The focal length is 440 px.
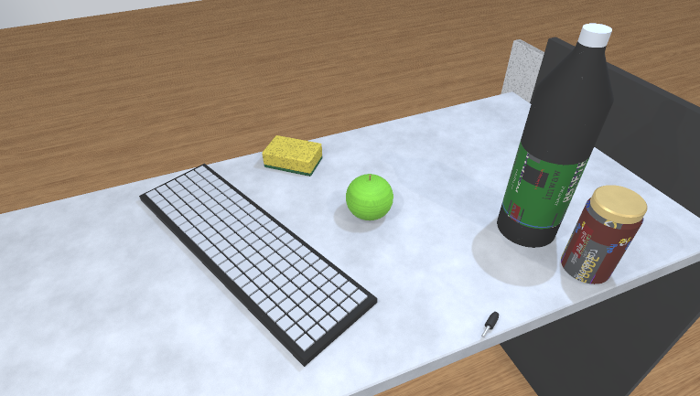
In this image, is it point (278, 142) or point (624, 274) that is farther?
point (278, 142)

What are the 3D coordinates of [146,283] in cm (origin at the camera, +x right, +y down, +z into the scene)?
(-29.2, 12.2, 62.4)

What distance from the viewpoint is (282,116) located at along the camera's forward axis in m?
2.70

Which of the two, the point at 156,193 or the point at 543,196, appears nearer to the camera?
the point at 543,196

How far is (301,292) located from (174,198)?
303 mm

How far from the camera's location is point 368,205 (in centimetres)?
67.2

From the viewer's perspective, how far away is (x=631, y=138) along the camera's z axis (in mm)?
873

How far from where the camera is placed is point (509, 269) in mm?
639

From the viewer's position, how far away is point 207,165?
810 mm

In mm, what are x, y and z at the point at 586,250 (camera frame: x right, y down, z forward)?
(308, 68, 583)

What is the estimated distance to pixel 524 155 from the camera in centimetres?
59.8

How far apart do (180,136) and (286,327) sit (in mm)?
2256

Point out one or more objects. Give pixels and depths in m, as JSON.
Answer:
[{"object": "jar", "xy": [603, 233], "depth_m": 0.556}, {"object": "bottle", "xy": [557, 141], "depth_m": 0.551}, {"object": "keyboard", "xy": [261, 262], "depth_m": 0.631}, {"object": "sponge", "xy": [293, 155], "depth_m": 0.796}]

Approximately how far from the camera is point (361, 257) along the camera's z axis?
25.91 inches

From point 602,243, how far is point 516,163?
0.15 metres

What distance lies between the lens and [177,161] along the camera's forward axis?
7.757 feet

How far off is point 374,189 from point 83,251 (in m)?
0.46
